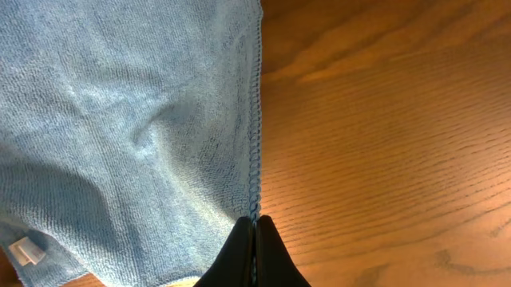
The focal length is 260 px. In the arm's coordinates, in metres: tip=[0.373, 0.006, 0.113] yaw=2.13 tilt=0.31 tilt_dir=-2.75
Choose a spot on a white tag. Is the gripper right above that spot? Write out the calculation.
White tag: pixel (27, 253)
Going straight down, the gripper lands at: (245, 165)
Gap right in the image ≈ -0.184 m
Gap up in the image ≈ -0.075 m
Image right, in the arm's axes = (cos(yaw), sin(yaw)) = (cos(2.13), sin(2.13)) = (-0.531, 0.848)
Image up, in the arm's axes = (-sin(yaw), cos(yaw)) = (-0.848, -0.531)
Move = gap right × image right + gap up × image up = -0.184 × (-0.531, 0.848) + (-0.075) × (-0.848, -0.531) = (0.161, -0.116) m
Target = tip + move = (0.373, 0.006) + (0.161, -0.116) = (0.534, -0.110) m
Distance to move = √(0.161² + (-0.116)²) = 0.198 m
Lined up (within 0.02 m)? 0.198 ≥ 0.02, so no
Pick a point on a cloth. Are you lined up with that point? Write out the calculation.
Cloth: pixel (130, 116)
Going straight down, the gripper lands at: (245, 165)
Gap right in the image ≈ -0.090 m
Gap up in the image ≈ 0.041 m
Image right, in the arm's axes = (cos(yaw), sin(yaw)) = (cos(2.13), sin(2.13)) = (-0.531, 0.848)
Image up, in the arm's axes = (-sin(yaw), cos(yaw)) = (-0.848, -0.531)
Move = gap right × image right + gap up × image up = -0.090 × (-0.531, 0.848) + 0.041 × (-0.848, -0.531) = (0.013, -0.098) m
Target = tip + move = (0.373, 0.006) + (0.013, -0.098) = (0.386, -0.092) m
Distance to move = √(0.013² + (-0.098)²) = 0.099 m
Lined up (within 0.02 m)? 0.099 ≥ 0.02, so no
